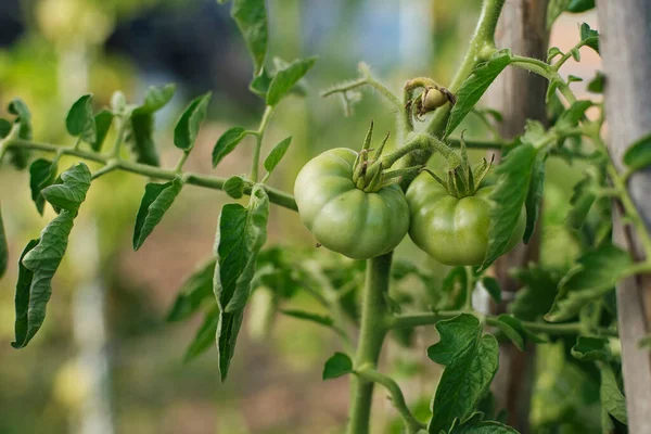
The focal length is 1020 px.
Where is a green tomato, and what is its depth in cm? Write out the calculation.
Location: (452, 222)
Endpoints: (407, 201), (513, 246)
Apparent size = √((513 − 407)² + (246 − 201)²) = 115 px
Physical size ≈ 6.2 cm
Distance = focal length × physical size / apparent size = 1020 × 6.2 / 115 = 55.0 cm
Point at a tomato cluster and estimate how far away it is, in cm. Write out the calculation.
Location: (396, 211)
Endpoints: (296, 198), (524, 228)
Apparent size = √((524 − 296)² + (228 − 198)²) = 230 px
Physical size ≈ 12.2 cm
Distance = focal length × physical size / apparent size = 1020 × 12.2 / 230 = 54.1 cm
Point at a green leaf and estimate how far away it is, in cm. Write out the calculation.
Location: (238, 265)
Endpoints: (222, 380), (255, 184)
Apparent size = √((255 − 222)² + (380 − 184)²) = 199 px
Physical size ≈ 10.1 cm
Distance = focal length × physical size / apparent size = 1020 × 10.1 / 199 = 51.8 cm
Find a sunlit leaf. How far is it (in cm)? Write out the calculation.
Location: (154, 207)
Endpoints: (133, 249), (175, 178)
Apparent size = √((175 − 133)² + (249 − 178)²) = 82 px
Physical size ≈ 4.5 cm
Distance = focal length × physical size / apparent size = 1020 × 4.5 / 82 = 56.0 cm
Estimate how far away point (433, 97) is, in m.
0.565
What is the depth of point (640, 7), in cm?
46.0
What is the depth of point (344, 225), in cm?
53.2
